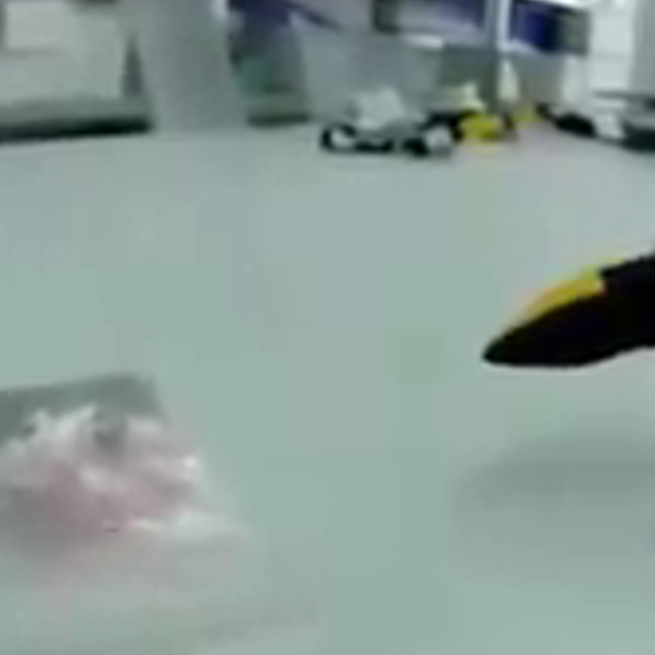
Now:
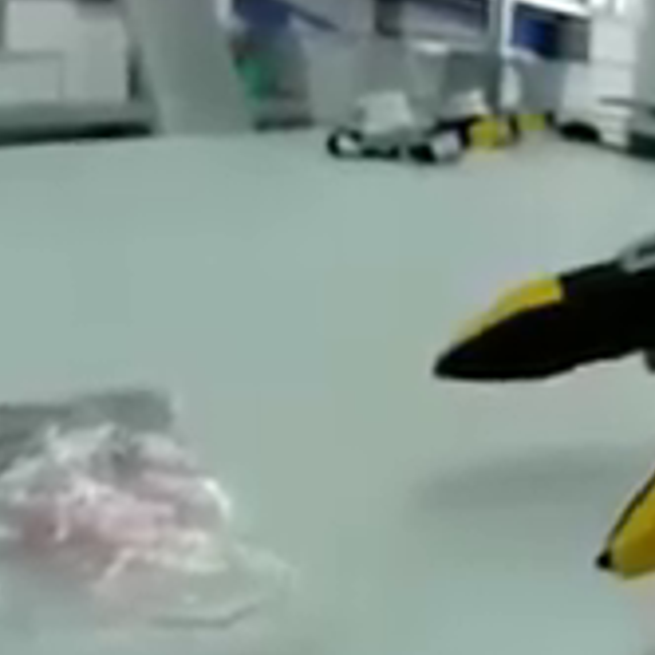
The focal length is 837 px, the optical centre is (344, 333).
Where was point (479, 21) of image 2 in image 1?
[476, 15]
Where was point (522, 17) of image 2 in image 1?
[520, 10]
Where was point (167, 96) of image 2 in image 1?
[163, 93]
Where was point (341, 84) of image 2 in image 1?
[337, 79]
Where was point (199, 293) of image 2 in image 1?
[190, 286]
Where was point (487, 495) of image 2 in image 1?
[460, 474]
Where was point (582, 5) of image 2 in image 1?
out of view
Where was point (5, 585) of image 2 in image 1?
out of view
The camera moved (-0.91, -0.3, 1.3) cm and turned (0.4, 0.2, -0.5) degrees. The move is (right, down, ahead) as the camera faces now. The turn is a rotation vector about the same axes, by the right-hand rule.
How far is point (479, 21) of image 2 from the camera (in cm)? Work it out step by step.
Same point in image 1: (476, 15)
Lens distortion: too large to triangulate
Depth ≈ 368.5 cm
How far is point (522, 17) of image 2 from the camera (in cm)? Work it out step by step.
Same point in image 1: (520, 10)
Lens distortion: too large to triangulate
Depth ≈ 384.1 cm
